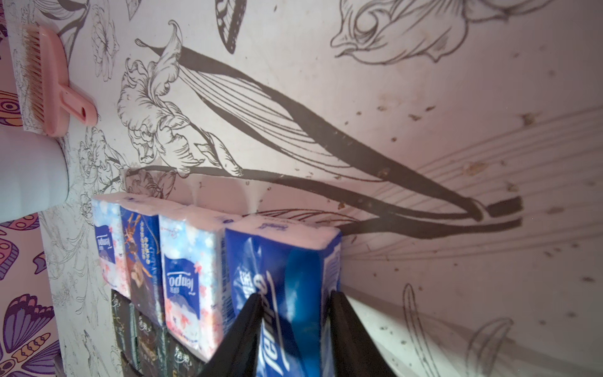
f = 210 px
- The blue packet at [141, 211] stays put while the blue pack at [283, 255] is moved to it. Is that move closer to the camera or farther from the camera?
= farther
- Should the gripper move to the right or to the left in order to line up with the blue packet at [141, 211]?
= left
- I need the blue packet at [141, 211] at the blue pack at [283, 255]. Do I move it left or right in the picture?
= right
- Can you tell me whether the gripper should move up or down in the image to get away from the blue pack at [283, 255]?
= down
